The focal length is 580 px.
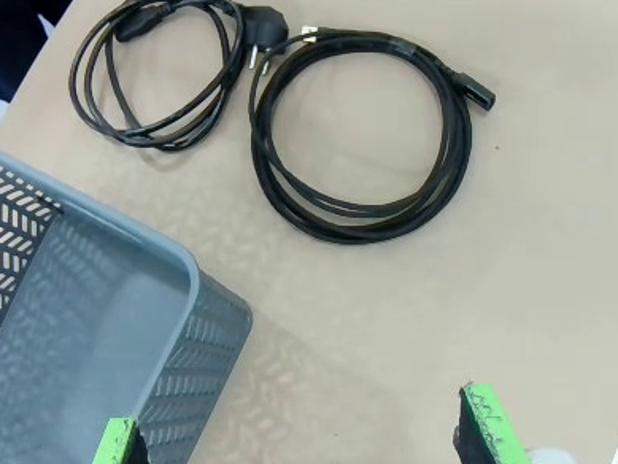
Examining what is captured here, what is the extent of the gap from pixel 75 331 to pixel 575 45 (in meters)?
0.461

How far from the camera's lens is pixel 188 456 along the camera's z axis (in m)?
0.384

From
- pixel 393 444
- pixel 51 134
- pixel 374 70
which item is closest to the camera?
pixel 393 444

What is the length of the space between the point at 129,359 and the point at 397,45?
0.315m

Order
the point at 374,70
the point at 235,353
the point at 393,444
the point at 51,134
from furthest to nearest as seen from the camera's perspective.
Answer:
the point at 51,134 > the point at 374,70 > the point at 235,353 > the point at 393,444

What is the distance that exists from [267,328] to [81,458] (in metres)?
0.183

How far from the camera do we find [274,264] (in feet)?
1.356

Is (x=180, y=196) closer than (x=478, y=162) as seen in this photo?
No

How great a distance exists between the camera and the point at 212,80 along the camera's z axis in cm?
43.6

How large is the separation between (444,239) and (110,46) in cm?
33.3

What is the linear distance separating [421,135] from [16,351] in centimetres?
37.3

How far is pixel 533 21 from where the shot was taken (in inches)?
16.52

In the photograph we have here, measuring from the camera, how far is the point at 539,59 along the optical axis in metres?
0.411

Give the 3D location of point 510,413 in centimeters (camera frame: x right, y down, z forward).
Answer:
(13.5, 12.1, 35.5)

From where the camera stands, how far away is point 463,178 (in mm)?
401

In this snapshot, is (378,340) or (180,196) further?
(180,196)

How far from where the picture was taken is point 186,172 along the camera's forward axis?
1.466 ft

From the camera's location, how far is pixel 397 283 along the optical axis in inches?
15.44

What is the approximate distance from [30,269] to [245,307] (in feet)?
0.668

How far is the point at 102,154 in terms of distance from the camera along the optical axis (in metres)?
0.468

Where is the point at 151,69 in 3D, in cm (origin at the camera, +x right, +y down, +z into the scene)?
(-13.8, -14.4, 48.0)

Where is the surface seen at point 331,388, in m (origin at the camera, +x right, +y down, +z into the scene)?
(0.015, 0.107, 0.383)

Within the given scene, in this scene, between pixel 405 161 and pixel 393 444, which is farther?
pixel 405 161
